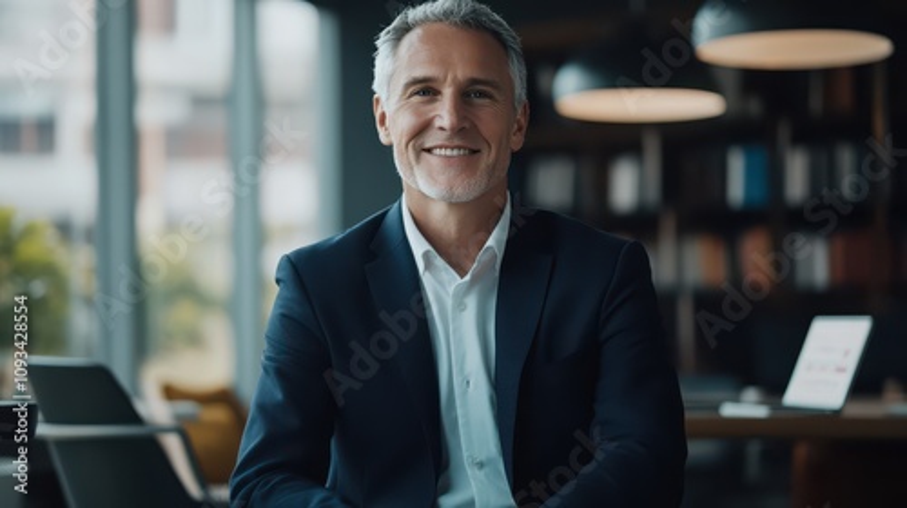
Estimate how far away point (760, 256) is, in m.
7.188
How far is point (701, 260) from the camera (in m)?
7.418
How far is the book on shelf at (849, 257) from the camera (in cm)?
691.8
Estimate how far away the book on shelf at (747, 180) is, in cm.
717.6
